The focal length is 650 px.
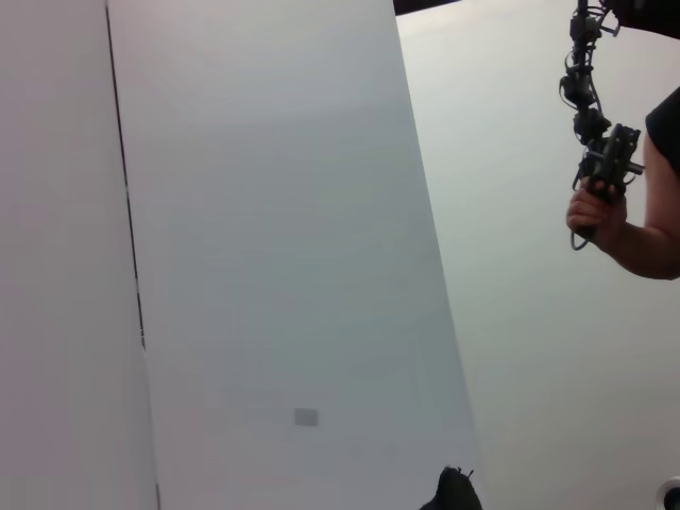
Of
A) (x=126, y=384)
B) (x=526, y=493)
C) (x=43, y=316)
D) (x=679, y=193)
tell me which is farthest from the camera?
(x=526, y=493)

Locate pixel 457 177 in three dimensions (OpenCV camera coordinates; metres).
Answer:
(0.408, -0.262, 2.125)

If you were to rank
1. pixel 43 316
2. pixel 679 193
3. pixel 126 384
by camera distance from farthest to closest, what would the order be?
1. pixel 679 193
2. pixel 126 384
3. pixel 43 316

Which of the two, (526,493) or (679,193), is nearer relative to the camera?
(679,193)

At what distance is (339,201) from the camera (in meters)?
0.851

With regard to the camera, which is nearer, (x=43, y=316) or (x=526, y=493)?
(x=43, y=316)

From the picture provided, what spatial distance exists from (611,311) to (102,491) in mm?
1719

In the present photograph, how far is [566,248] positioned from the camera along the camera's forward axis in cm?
204.5

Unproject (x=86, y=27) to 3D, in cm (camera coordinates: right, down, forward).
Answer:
(-31.6, -29.7, 84.0)

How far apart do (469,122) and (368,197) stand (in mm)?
1414

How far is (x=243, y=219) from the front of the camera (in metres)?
0.854

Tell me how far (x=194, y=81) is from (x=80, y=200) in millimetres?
237

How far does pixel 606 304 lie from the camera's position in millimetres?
2015

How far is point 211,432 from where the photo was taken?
2.689 ft

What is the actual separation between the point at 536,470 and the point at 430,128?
114.0cm

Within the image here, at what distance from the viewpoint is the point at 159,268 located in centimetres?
84.9

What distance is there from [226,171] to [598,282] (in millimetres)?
1521

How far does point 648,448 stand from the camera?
197.5 centimetres

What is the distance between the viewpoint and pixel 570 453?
6.530 feet

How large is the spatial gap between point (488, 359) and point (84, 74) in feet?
5.135

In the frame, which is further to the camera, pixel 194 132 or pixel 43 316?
pixel 194 132

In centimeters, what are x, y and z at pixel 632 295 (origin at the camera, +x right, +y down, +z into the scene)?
(92.1, 11.7, 200.9)

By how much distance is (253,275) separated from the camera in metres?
0.844
